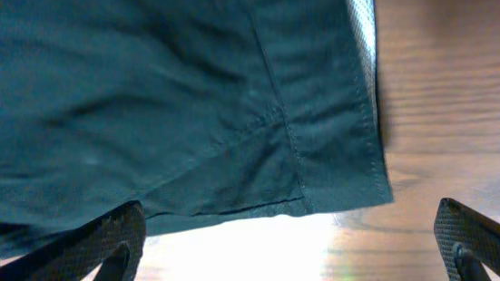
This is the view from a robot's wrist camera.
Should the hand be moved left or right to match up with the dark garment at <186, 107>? left
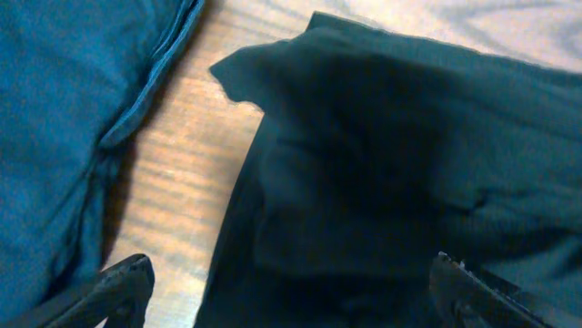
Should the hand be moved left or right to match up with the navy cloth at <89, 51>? left
